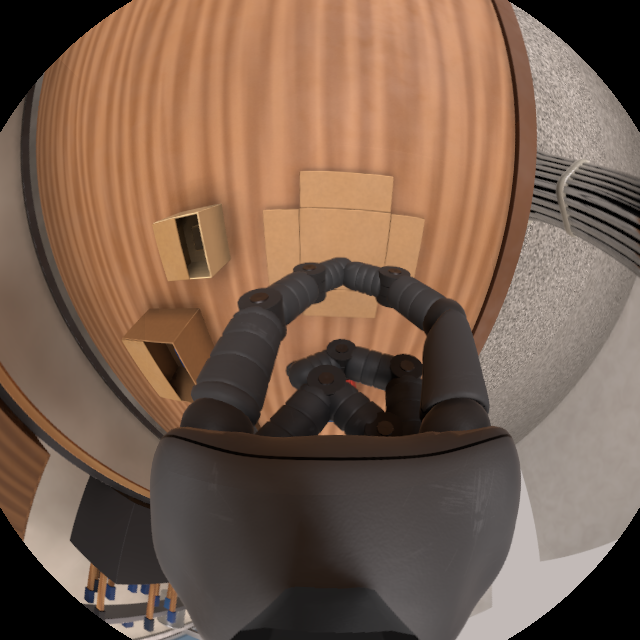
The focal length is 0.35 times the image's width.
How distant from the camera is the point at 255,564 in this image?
1.5cm

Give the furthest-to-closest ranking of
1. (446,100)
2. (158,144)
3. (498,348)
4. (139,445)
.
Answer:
1. (498,348)
2. (139,445)
3. (158,144)
4. (446,100)

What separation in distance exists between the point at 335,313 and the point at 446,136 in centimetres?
29.0

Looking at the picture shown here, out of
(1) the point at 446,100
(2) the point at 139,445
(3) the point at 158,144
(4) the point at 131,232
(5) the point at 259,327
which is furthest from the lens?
(2) the point at 139,445

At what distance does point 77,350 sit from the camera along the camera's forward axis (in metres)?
0.455

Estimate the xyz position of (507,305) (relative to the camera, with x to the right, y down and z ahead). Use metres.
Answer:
(1.372, -0.106, 1.229)

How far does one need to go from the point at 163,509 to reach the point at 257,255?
11.53 inches

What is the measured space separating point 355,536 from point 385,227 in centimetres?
27.8

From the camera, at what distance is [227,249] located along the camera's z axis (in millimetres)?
273

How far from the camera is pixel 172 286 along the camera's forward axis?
31.5 centimetres

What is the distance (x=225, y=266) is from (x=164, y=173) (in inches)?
6.75

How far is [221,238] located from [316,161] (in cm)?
15.0

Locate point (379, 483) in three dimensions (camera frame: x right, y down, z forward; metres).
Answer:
(0.009, 0.023, 0.025)

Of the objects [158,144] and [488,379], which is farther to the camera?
[488,379]

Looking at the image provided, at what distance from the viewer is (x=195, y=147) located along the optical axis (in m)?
0.192

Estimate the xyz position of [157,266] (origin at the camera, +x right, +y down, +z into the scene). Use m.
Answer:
(-0.268, -0.088, 0.294)

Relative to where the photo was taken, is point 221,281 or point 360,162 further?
point 221,281

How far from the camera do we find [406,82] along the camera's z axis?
13.7 centimetres

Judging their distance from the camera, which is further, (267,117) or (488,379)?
(488,379)

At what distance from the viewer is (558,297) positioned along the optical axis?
3.683 ft

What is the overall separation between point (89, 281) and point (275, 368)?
489mm

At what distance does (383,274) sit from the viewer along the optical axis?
99 mm

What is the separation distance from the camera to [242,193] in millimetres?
234
